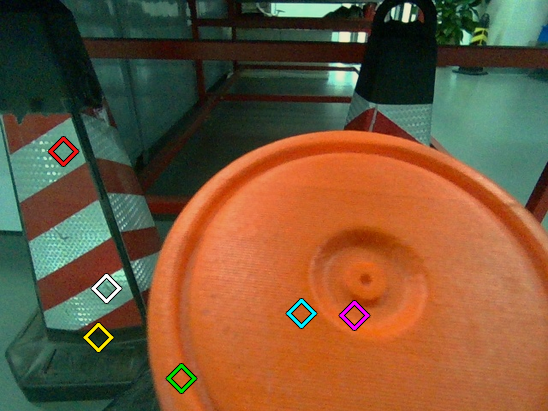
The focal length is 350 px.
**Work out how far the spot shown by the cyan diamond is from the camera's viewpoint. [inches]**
approximately 2.7 in

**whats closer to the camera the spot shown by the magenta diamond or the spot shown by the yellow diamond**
the spot shown by the magenta diamond

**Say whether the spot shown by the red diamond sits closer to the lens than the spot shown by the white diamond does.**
yes

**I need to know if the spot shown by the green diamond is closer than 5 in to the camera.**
yes

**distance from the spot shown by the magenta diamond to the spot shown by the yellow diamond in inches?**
approximately 28.3 in

